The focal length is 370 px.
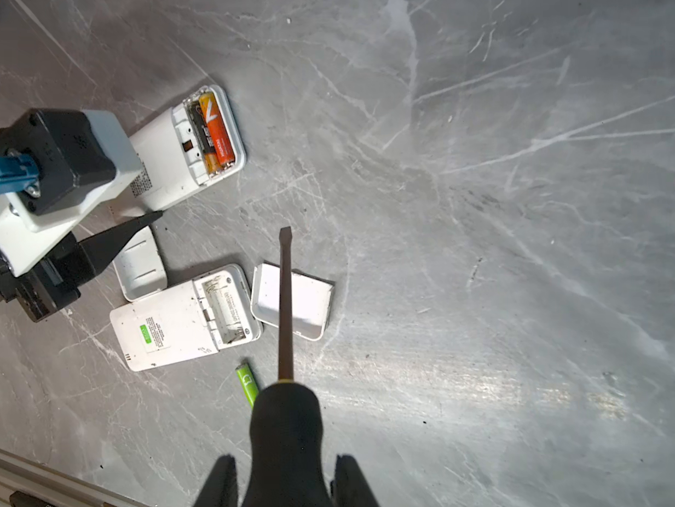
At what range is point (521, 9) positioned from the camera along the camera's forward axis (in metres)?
0.188

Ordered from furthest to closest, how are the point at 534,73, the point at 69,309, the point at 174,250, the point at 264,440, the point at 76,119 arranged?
1. the point at 69,309
2. the point at 174,250
3. the point at 534,73
4. the point at 76,119
5. the point at 264,440

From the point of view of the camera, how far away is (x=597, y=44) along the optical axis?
0.600ft

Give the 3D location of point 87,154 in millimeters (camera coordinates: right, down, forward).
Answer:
(-106, -39, 144)

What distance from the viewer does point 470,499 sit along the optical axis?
0.243 meters

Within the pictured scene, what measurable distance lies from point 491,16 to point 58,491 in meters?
0.623

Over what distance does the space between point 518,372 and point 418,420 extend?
66mm

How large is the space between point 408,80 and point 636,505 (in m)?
0.242

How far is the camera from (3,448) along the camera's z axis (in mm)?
440

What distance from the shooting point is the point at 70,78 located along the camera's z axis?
277 millimetres

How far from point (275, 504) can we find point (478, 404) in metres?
0.190

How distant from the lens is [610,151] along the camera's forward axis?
18.9 centimetres

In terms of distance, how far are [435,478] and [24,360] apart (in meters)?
0.448

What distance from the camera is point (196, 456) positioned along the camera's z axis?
0.316 metres

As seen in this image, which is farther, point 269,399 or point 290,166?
point 290,166

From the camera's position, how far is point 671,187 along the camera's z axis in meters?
0.186

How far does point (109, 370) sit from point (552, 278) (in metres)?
0.368

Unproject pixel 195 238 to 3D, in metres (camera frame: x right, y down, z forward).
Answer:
(-0.110, -0.010, 0.271)

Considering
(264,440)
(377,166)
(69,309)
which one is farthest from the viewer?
(69,309)

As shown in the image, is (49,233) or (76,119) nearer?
(76,119)

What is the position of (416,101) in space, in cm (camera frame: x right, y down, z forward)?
(4.0, -7.6, 20.8)

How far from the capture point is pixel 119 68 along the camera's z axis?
0.857 feet
